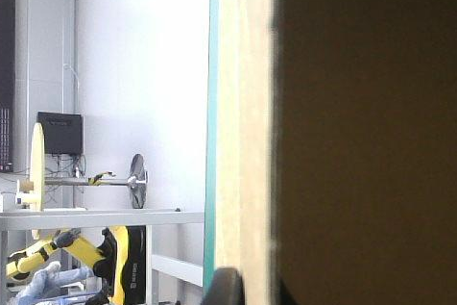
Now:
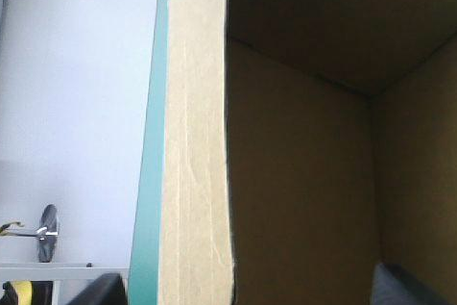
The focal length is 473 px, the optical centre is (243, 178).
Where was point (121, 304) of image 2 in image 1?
on the gripper
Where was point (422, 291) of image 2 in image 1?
on the gripper
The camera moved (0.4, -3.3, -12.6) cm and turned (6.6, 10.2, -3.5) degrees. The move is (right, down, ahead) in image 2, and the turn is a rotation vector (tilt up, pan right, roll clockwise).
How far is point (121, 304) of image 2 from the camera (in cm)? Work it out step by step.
Same point in image 1: it moves with the camera, so can't triangulate
Estimated depth ≈ 11.2 cm
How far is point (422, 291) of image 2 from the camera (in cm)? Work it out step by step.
Same point in image 1: it moves with the camera, so can't triangulate
Estimated depth ≈ 10.0 cm
